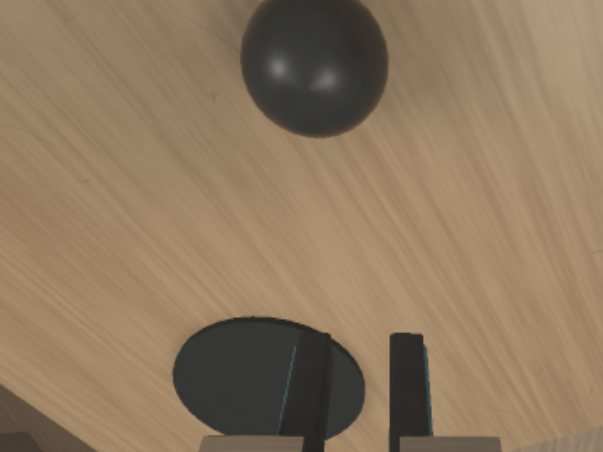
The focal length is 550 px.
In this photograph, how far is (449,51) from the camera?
0.580 ft

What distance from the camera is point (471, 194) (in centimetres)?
20.4

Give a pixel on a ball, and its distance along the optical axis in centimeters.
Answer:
[314,59], 14.5 centimeters

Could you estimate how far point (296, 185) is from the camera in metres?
0.215

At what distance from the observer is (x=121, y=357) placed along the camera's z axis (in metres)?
0.286

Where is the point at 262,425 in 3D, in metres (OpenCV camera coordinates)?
(-0.020, 0.109, 0.298)

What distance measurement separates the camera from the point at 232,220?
22.9cm

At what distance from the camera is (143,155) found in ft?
0.717

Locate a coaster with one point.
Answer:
(252, 377)

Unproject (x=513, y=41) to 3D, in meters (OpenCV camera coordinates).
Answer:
(0.068, -0.060, 0.171)

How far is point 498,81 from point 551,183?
0.152ft

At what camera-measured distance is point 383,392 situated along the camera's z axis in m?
0.275

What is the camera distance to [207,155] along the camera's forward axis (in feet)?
0.702
